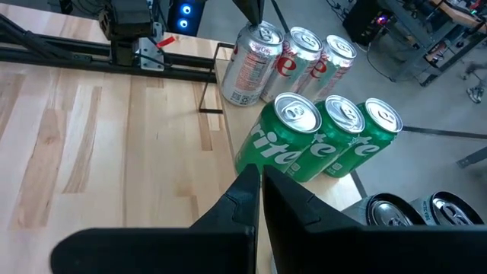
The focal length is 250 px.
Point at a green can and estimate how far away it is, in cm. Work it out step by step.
Position in the image: (281, 134)
Opposite edges: (254, 125), (301, 152)
Span in pixels = sqrt((301 - 254)^2 + (152 - 125)^2) = 54 px
Actual span: about 5.8 cm
Depth = focal length * actual span / span in pixels = 250 * 5.8 / 54 = 26.9 cm
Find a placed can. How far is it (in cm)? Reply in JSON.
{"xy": [342, 117], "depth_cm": 27.5}
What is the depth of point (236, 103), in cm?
40.2
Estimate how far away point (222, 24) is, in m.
2.331
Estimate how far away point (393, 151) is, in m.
2.066
